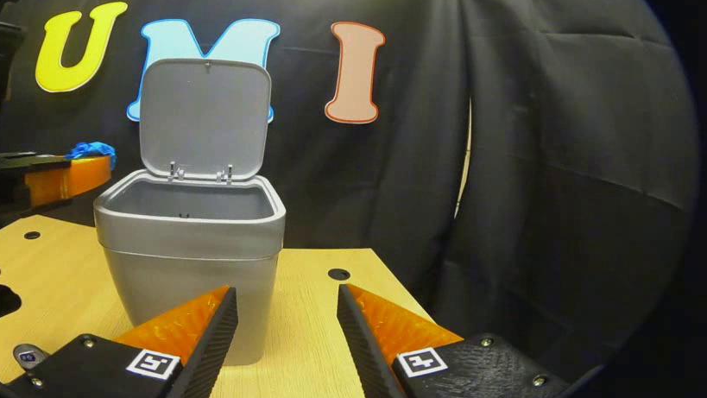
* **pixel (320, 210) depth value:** 738 millimeters
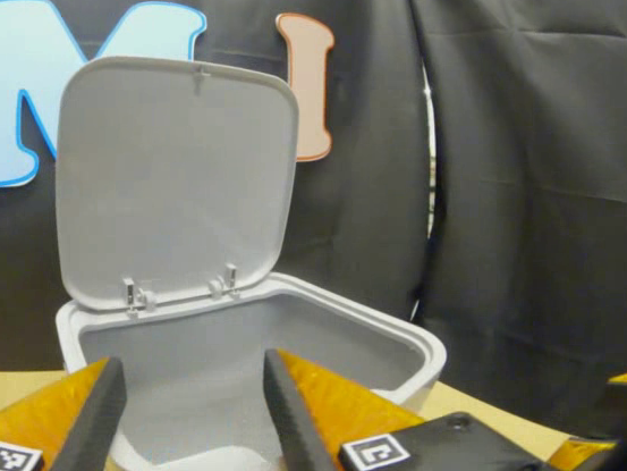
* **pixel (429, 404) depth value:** 545 millimeters
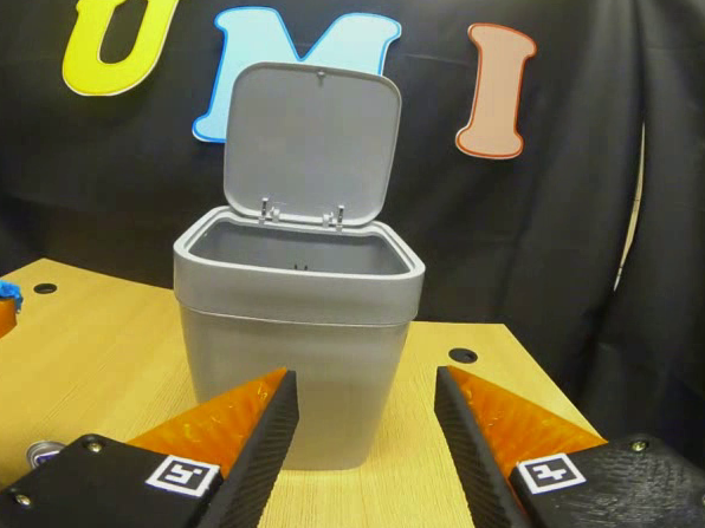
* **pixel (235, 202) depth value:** 409 millimeters
